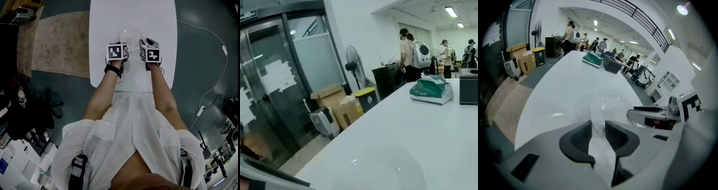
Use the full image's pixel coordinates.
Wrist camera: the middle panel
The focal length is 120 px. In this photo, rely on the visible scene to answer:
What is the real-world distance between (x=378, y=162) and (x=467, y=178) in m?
0.174

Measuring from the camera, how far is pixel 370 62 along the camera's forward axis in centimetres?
322.8

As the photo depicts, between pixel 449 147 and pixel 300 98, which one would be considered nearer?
pixel 449 147

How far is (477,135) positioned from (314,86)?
279.3 cm

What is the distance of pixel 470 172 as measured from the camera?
105mm

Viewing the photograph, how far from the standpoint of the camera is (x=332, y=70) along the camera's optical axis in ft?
9.805

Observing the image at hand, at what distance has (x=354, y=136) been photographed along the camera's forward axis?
376mm

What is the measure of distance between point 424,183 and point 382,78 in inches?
107.25

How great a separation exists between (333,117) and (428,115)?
5.956 feet

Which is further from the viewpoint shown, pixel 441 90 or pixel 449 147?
pixel 441 90

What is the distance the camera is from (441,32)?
527.5 cm

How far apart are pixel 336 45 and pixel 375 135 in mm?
2943

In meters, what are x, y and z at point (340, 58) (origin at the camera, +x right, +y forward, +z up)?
(-0.440, 3.023, 0.819)

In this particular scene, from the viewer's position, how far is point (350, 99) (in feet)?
7.068

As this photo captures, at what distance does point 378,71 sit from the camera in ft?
9.161

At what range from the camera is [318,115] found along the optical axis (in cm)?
189.4

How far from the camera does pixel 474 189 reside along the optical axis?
0.078 meters

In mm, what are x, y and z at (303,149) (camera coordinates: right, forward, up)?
(-1081, 2192, -898)

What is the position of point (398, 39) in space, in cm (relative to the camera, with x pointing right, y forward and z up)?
(113.6, 400.9, 185.7)

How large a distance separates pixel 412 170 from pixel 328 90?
7.264ft

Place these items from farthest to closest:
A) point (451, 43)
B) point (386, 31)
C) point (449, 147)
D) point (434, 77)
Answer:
point (451, 43)
point (386, 31)
point (434, 77)
point (449, 147)

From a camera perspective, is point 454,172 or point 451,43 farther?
point 451,43

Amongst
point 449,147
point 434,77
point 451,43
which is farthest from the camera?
point 451,43
